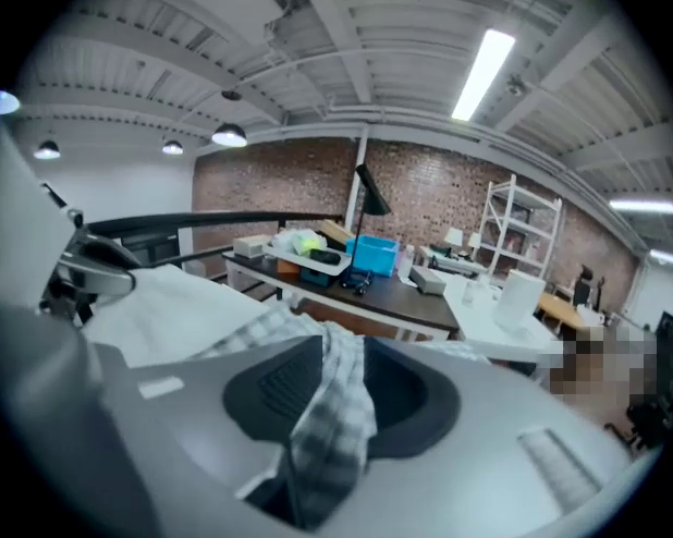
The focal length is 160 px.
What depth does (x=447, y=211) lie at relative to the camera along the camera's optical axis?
2.175 meters

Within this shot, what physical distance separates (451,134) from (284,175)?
3153 millimetres

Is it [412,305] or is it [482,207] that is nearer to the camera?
[412,305]

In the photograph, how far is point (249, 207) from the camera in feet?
11.618

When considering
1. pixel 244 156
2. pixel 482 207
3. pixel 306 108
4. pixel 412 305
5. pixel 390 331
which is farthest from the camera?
pixel 244 156

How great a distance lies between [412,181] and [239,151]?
417.8 centimetres

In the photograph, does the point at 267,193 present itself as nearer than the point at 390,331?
No

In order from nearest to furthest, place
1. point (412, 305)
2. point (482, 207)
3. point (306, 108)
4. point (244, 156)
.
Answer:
point (412, 305) < point (482, 207) < point (306, 108) < point (244, 156)

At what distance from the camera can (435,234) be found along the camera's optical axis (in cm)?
233.6

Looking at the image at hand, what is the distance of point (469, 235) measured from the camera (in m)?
2.131

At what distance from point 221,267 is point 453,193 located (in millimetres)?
6005

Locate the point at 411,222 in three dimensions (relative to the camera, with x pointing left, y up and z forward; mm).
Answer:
(-1201, 738, 2428)

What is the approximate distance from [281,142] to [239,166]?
1.422 meters

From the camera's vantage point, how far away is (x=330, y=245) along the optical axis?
109.8cm

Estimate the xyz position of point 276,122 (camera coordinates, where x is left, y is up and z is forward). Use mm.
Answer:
(1268, 2955, 2516)

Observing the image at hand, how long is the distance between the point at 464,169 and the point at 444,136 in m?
0.611

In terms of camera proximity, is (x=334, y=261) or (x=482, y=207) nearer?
(x=334, y=261)

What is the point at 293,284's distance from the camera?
27.57 inches

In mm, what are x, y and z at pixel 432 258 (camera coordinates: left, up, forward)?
(-998, 98, 1545)

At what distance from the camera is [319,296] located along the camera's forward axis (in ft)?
2.213

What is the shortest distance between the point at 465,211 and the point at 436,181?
673 mm

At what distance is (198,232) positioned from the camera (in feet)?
15.452

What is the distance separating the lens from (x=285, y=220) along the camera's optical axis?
1.431m
